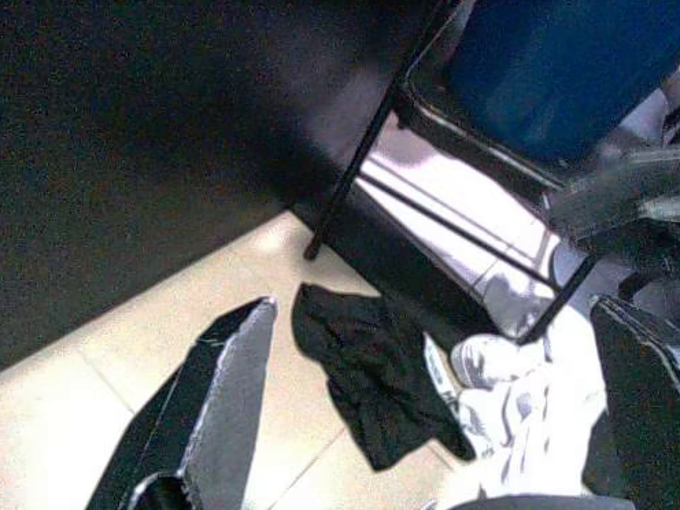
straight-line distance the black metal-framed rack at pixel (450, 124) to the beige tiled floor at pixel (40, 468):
61.6 centimetres
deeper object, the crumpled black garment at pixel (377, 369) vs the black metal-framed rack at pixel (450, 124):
the crumpled black garment
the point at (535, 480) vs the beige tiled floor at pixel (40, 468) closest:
the beige tiled floor at pixel (40, 468)
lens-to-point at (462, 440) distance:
83.2 centimetres
